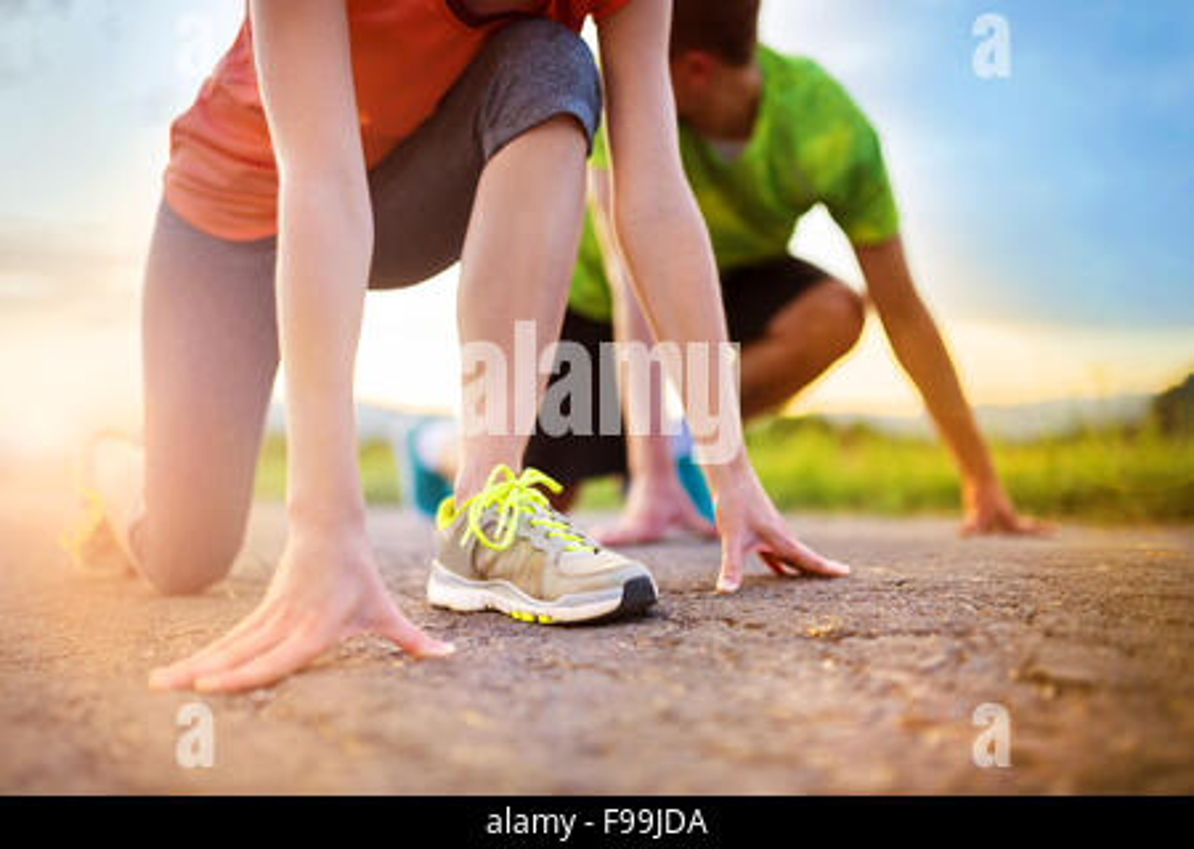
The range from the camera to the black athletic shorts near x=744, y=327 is 1932 mm.
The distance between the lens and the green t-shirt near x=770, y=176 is 1770 mm.
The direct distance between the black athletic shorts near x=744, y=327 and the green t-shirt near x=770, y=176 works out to 236 mm.
